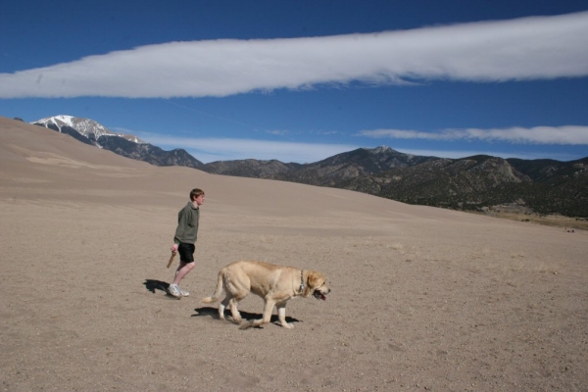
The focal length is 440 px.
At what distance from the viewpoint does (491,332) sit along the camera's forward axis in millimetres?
7090

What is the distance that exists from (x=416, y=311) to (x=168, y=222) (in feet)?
60.3

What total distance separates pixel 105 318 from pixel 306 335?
297 cm

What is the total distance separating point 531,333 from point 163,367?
5.72 meters

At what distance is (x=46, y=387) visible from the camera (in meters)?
4.31

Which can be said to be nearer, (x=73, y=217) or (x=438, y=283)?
(x=438, y=283)

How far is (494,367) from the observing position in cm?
564

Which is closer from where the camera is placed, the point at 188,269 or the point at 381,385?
the point at 381,385

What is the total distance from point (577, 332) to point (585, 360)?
143cm

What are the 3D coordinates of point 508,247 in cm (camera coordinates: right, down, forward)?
(1057, 254, 2188)

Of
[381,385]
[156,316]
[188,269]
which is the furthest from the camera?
[188,269]

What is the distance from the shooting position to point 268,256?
1436cm

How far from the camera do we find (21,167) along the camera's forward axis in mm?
41188

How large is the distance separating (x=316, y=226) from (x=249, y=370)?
2252 cm

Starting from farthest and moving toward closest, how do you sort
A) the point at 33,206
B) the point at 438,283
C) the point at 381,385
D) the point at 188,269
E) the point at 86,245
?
the point at 33,206 > the point at 86,245 > the point at 438,283 > the point at 188,269 > the point at 381,385

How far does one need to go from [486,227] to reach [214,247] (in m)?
30.2

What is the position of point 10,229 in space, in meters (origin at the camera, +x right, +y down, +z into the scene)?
(-10.04, 1.20, 15.67)

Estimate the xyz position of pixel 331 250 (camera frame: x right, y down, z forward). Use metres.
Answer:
(1.39, 2.00, 16.31)

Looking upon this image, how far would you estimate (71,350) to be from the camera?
17.3ft

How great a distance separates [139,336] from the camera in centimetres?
589

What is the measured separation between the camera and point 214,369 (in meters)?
5.01

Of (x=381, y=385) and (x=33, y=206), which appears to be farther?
(x=33, y=206)

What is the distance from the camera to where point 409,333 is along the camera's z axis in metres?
6.83
